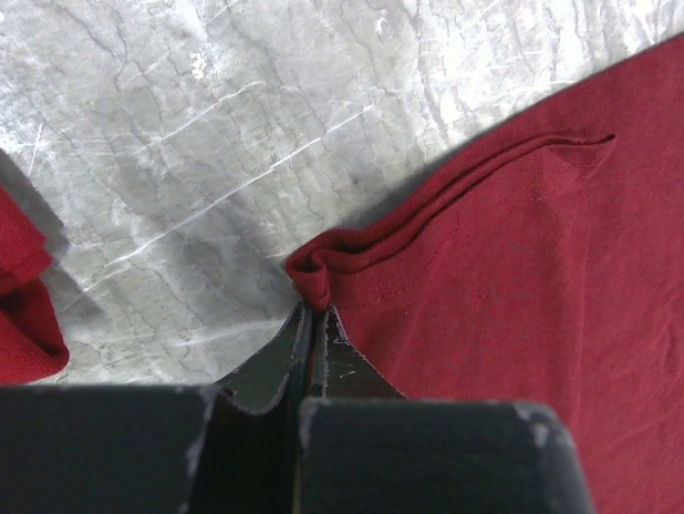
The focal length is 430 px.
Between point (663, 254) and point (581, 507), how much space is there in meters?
0.253

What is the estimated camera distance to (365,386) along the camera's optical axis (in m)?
0.080

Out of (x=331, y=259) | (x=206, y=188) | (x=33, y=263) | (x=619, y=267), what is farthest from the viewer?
(x=619, y=267)

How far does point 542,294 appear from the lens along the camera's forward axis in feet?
0.638

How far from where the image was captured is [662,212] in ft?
0.700

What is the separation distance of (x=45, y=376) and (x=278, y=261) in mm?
70

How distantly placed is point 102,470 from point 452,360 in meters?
0.176

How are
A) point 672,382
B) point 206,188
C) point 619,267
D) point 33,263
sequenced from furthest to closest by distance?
point 672,382, point 619,267, point 206,188, point 33,263

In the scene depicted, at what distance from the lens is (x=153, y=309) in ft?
0.429

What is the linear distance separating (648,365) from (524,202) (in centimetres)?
17.8

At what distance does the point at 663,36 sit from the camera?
0.171 metres

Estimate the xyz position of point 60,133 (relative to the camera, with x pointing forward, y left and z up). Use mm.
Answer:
(104, 69, 30)

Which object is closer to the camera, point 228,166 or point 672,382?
point 228,166

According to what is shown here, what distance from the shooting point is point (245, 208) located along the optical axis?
130 millimetres

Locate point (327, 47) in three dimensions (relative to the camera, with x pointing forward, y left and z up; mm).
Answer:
(121, 4, 59)

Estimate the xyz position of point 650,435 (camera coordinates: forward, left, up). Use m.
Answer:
(0.316, -0.226, -0.131)

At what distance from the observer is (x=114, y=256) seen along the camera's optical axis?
120mm

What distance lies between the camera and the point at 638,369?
0.871 ft

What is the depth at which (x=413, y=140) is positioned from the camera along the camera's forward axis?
0.144 metres

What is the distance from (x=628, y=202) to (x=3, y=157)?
9.18 inches

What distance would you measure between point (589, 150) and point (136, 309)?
174 mm

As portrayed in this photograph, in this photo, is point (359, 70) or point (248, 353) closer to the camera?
point (359, 70)

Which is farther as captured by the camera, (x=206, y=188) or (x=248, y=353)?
(x=248, y=353)
